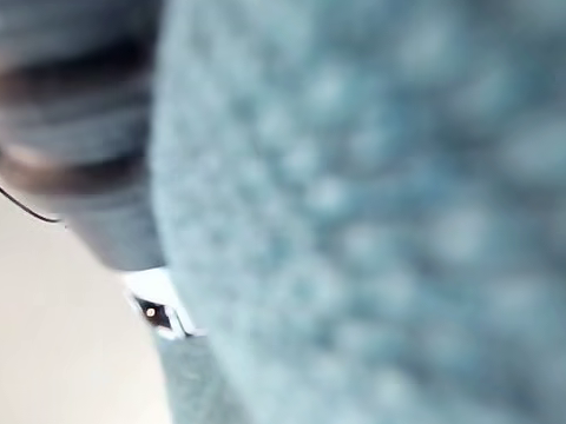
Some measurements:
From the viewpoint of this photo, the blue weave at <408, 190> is four centimetres away.
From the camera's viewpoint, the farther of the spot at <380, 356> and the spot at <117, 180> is the spot at <117, 180>.
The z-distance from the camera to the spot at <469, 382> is four centimetres.
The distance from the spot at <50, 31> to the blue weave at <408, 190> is six centimetres.
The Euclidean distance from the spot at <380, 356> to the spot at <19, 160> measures eight centimetres.
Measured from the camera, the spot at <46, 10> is five centimetres away.
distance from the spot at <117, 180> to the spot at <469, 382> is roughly seven centimetres
